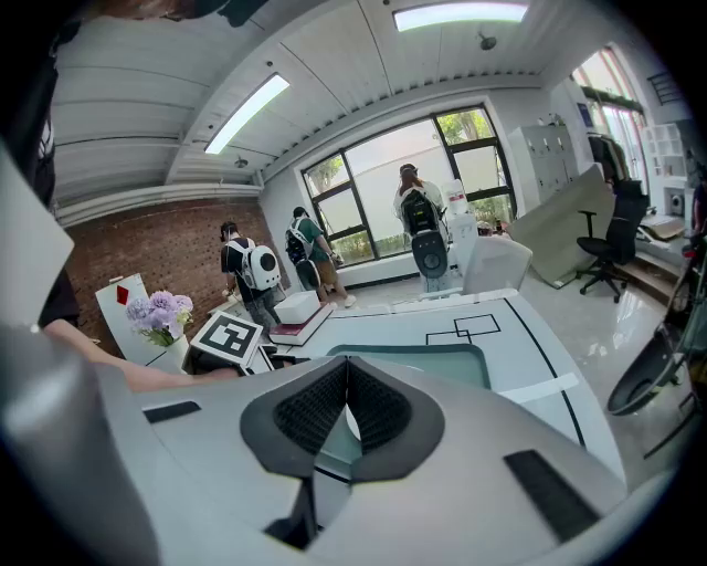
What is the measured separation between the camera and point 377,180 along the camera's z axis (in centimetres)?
270.8

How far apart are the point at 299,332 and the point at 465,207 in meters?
2.50

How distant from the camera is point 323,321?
0.62 metres

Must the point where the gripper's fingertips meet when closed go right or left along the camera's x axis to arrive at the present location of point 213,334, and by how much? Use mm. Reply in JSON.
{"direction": "left", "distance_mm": 151}

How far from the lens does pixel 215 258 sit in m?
2.36

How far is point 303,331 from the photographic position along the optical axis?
513 mm

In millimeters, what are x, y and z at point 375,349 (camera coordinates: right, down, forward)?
(54, 168, 371)

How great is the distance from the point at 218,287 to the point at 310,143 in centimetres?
295.4

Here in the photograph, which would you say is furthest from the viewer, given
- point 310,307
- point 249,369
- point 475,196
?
point 475,196

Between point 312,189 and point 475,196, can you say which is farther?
point 312,189

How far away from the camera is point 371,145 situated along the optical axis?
249.2cm

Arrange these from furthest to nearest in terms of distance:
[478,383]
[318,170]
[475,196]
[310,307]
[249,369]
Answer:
[318,170] > [475,196] > [310,307] > [478,383] > [249,369]

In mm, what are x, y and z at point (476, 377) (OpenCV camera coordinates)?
(208, 166, 216)

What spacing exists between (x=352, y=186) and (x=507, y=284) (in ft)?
9.76

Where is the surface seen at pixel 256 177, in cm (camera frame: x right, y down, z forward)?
(-196.8, -209.5, 287.3)

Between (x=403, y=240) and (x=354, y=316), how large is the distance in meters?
2.68

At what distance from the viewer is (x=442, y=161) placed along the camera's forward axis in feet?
7.32

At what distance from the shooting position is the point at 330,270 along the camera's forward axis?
242.0 cm

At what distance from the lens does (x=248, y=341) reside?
17.3 centimetres

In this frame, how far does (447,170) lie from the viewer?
225.8cm

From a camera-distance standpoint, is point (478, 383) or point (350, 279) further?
point (350, 279)

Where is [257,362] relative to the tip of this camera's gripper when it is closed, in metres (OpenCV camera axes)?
(-0.100, 0.042, 0.057)

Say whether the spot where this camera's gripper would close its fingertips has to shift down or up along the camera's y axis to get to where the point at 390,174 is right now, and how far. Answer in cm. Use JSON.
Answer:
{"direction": "up", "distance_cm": 187.3}

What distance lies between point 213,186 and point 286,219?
60.64 inches

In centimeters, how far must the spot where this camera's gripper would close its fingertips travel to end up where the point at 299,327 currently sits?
46.3

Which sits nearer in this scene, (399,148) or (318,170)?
(399,148)

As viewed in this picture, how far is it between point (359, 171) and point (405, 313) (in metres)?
3.06
